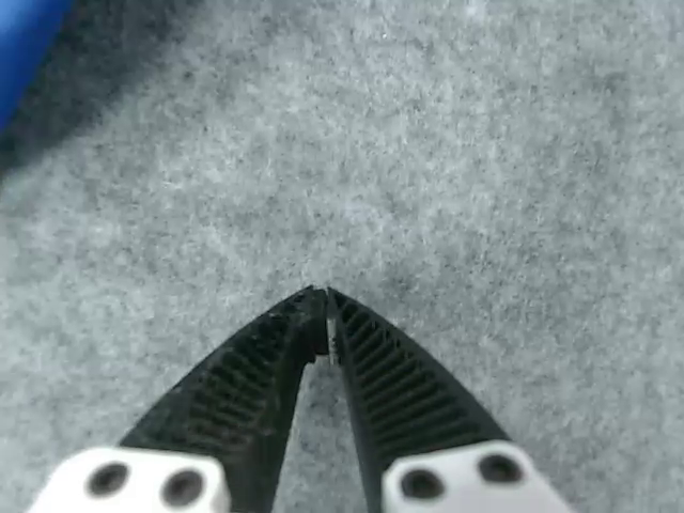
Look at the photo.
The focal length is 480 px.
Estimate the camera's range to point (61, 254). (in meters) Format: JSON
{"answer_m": 0.126}
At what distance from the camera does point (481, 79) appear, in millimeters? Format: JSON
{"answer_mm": 140}
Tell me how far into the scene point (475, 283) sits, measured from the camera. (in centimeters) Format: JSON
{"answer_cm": 14.0}
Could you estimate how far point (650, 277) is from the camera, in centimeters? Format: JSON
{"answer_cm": 14.8}
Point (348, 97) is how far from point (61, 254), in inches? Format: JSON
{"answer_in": 3.4}
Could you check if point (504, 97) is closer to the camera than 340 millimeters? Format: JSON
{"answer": true}
